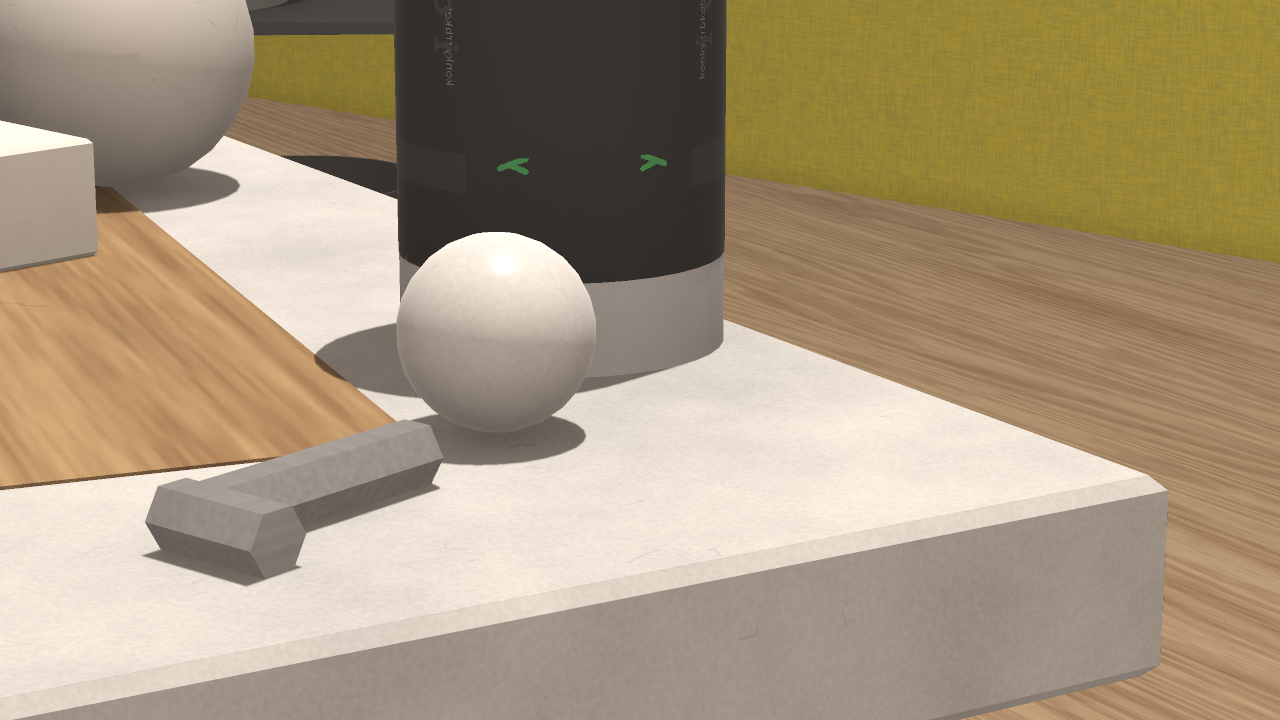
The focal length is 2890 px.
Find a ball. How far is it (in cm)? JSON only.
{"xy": [496, 332], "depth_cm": 40.1}
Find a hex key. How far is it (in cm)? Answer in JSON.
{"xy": [289, 497], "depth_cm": 37.0}
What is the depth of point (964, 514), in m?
0.382
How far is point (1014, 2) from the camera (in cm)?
387.2
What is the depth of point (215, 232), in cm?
55.7
